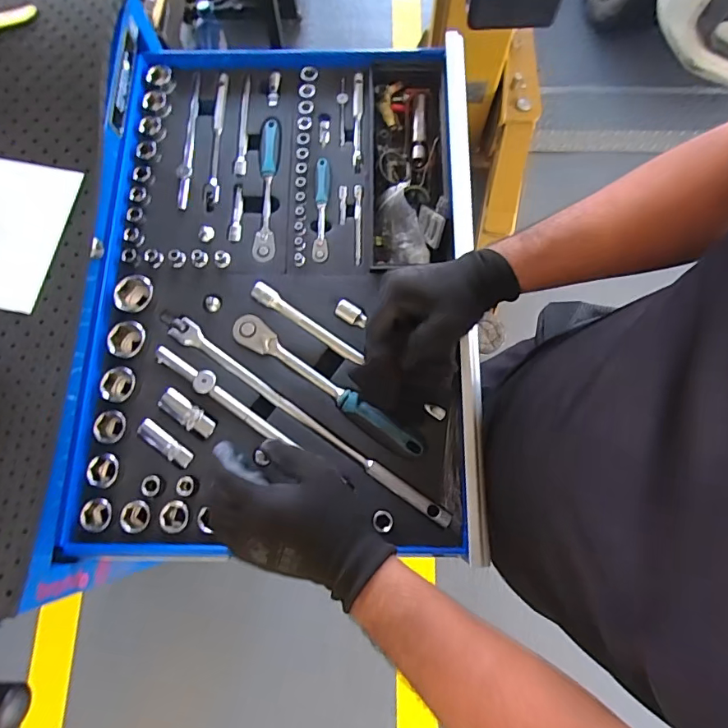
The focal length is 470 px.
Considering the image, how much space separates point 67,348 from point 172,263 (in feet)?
0.52

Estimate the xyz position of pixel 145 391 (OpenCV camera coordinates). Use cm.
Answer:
(-23.6, 3.0, 50.3)

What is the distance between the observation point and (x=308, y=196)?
0.55 m

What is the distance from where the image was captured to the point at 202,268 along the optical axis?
0.54 meters

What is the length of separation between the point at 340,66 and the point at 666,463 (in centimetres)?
59.6

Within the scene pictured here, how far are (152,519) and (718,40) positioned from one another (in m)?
1.83

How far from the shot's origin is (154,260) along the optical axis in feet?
1.77

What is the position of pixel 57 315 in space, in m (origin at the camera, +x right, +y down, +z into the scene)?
(-0.290, -0.045, 0.443)

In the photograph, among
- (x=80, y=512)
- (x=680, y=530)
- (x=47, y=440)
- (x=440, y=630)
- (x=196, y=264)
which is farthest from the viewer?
(x=196, y=264)

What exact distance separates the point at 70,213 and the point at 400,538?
45.7cm

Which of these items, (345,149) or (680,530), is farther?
(345,149)

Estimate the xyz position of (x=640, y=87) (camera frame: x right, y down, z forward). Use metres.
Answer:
(1.014, -1.014, 1.716)

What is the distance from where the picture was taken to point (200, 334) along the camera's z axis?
52.0cm

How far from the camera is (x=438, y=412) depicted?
493 mm

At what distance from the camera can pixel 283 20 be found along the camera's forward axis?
1785 mm

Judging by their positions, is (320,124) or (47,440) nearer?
(47,440)

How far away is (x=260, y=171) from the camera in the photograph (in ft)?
1.87

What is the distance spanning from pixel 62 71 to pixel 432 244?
0.43 meters

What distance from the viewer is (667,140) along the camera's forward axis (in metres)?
1.72

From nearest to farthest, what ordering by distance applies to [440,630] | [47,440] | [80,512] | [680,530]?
[680,530], [440,630], [47,440], [80,512]

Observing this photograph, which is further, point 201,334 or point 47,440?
point 201,334

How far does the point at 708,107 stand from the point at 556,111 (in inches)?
22.84

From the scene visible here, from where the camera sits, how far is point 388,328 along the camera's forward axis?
1.369ft
